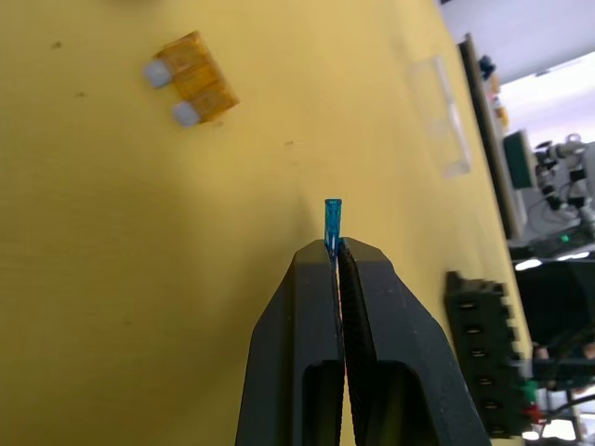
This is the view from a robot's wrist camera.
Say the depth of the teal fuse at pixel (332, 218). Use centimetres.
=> It's 10.2 cm away.
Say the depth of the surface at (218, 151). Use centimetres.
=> It's 9.1 cm away.
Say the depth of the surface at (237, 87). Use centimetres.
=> It's 10.2 cm away.
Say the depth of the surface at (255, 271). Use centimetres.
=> It's 9.1 cm away.
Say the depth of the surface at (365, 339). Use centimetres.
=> It's 6.2 cm away.
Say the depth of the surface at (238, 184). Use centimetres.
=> It's 9.3 cm away.
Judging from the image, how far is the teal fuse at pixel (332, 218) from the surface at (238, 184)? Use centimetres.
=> 2.8 cm
